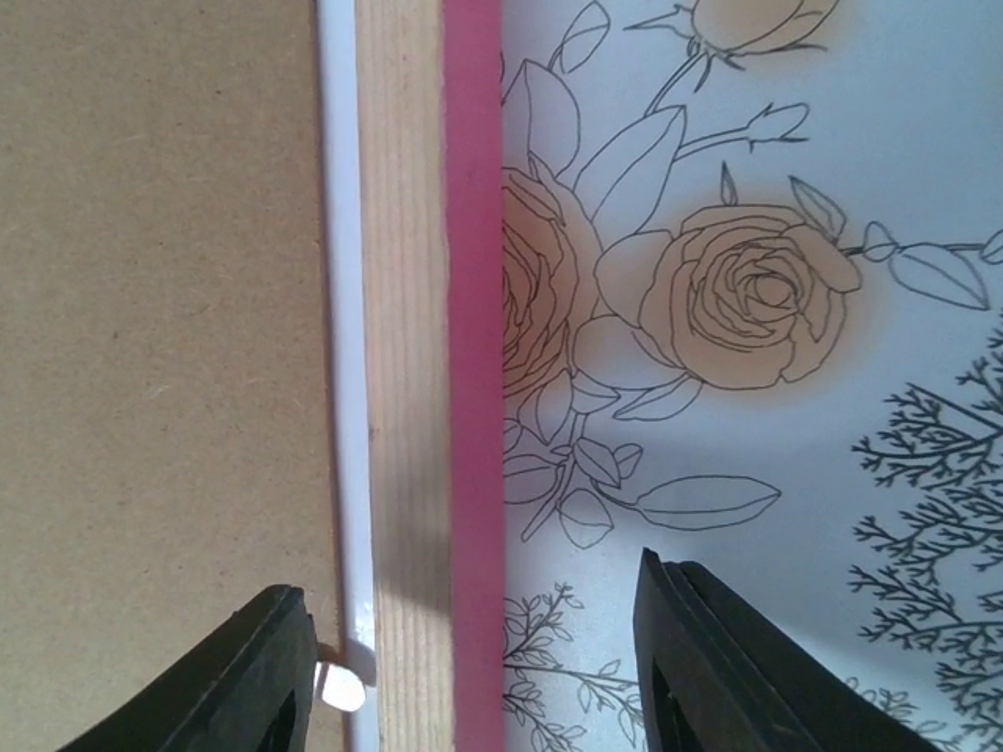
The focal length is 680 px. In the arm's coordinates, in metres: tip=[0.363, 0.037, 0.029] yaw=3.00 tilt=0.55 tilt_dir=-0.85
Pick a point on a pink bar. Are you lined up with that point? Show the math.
Pink bar: pixel (474, 129)
Where the gripper would land: (517, 576)
Offset right in the image ≈ -0.002 m
Offset up in the image ≈ 0.070 m
Image right, in the arm's axes = (cos(yaw), sin(yaw)) = (cos(3.00), sin(3.00)) = (-0.990, 0.141)
Image up, in the arm's axes = (-sin(yaw), cos(yaw)) = (-0.141, -0.990)
Move = offset right * image right + offset up * image up = -0.002 * (-0.990, 0.141) + 0.070 * (-0.141, -0.990) = (-0.008, -0.070) m
New position = tip + move = (0.363, 0.037) + (-0.008, -0.070) = (0.355, -0.033) m
Length of the move = sqrt((-0.008)^2 + (-0.070)^2) = 0.070 m
Lined up (within 0.02 m)? 0.070 >= 0.02, so no
